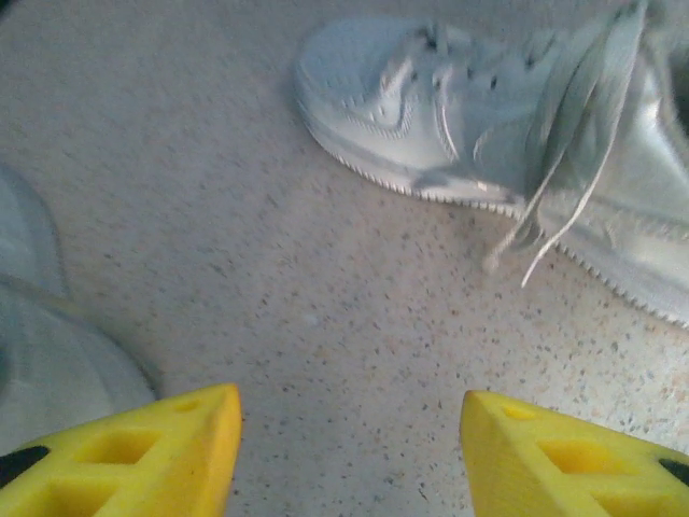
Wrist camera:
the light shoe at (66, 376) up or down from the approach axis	down
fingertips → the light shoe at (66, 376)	16.4cm
